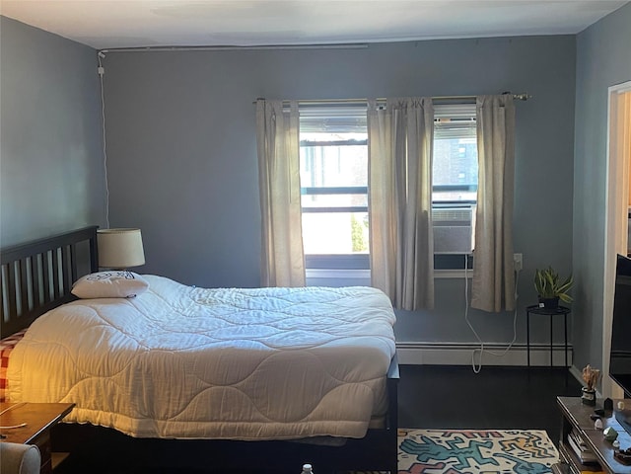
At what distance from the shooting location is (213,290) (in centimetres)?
439

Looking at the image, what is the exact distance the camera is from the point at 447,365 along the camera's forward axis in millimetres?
4828

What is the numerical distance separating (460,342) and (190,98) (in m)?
2.78

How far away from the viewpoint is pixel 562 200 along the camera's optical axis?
4652 mm

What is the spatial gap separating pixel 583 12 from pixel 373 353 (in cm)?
246

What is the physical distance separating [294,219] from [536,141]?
6.12 feet

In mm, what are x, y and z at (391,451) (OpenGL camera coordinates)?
(355, -997, -2941)

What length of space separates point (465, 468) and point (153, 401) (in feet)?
5.26

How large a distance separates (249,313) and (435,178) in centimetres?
185

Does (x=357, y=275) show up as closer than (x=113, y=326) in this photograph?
No

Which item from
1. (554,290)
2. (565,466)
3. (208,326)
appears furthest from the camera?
(554,290)

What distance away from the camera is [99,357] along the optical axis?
3.07 metres

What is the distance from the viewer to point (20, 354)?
314 cm

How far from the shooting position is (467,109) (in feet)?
15.2

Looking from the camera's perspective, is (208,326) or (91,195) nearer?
(208,326)

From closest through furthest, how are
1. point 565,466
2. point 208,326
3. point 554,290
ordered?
point 565,466, point 208,326, point 554,290

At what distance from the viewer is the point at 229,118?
481 cm

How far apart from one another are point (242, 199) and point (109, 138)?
3.69 ft

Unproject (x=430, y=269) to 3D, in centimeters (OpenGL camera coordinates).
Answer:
(84, -24, -465)

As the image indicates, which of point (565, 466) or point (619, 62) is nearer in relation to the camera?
point (565, 466)

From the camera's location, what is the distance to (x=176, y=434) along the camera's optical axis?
2.98m

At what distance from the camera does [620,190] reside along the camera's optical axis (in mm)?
3822

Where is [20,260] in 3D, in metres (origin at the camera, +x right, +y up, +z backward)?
(-1.66, -0.13, -3.56)
